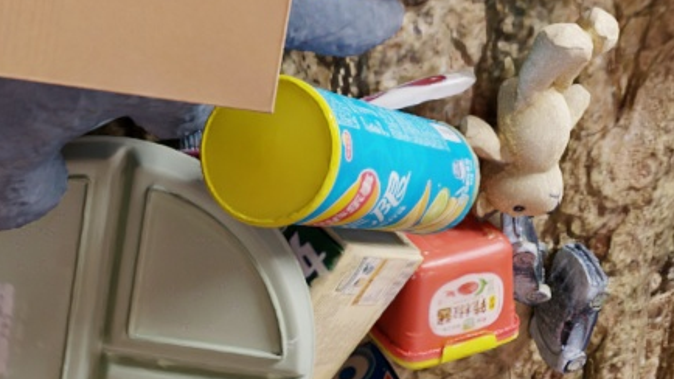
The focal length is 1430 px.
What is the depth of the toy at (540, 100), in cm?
85.8
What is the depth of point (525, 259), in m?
0.937
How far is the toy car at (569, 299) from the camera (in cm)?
101.1
